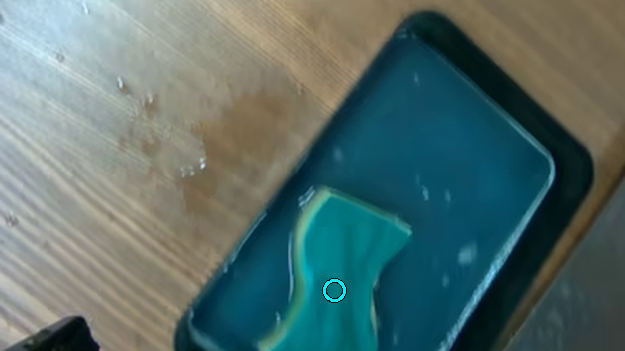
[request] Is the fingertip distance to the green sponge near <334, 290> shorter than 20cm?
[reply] no
